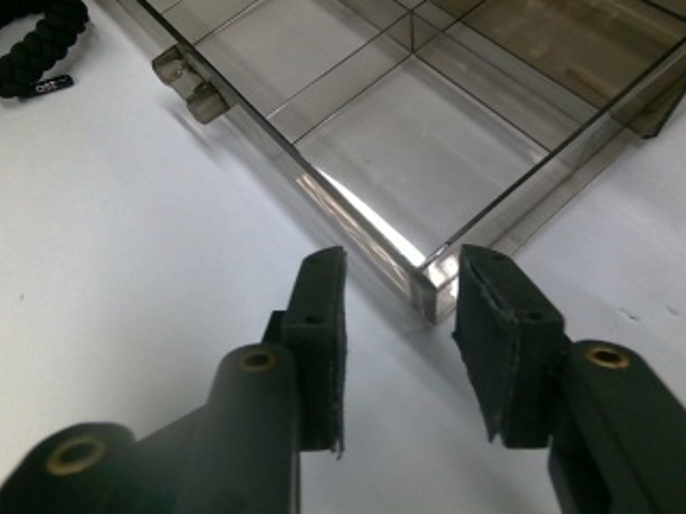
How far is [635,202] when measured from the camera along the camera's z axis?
0.442 feet

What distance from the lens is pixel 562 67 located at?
0.158 metres

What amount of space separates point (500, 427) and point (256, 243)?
96 millimetres

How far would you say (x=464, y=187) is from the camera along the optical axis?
0.477 feet

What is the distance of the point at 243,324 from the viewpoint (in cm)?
13.8

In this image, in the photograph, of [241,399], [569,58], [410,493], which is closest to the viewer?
[241,399]

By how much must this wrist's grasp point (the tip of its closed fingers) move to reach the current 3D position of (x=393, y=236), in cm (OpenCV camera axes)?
(0.2, -1.3, 3.0)

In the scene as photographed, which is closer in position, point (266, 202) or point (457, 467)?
point (457, 467)

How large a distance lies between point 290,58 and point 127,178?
76 mm

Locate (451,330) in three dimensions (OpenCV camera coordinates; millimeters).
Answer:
(30, 20, 127)

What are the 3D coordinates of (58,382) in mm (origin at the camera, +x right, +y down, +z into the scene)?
(-83, 37, 139)

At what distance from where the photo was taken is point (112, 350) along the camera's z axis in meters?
0.141

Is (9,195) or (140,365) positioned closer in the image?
(140,365)

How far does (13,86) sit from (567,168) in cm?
20.6

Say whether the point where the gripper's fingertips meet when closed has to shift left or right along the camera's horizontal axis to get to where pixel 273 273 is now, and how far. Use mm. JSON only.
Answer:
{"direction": "left", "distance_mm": 34}

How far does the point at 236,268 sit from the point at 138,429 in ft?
0.171

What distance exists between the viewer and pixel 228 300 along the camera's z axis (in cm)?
14.1

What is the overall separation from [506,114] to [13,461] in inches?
7.11

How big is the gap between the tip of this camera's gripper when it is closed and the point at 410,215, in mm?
39

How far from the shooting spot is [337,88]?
17.0 cm

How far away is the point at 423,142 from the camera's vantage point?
155mm

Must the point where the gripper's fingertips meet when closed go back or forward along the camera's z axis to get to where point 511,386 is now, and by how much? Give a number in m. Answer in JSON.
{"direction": "back", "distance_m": 0.040}

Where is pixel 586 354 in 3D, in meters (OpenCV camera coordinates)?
(0.035, 0.014, 0.066)

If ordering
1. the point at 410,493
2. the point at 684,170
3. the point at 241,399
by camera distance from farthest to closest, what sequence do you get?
the point at 684,170 > the point at 410,493 > the point at 241,399

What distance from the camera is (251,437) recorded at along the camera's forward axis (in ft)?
0.183

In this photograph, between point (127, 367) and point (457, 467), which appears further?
point (127, 367)

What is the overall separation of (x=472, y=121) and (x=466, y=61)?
0.028 meters
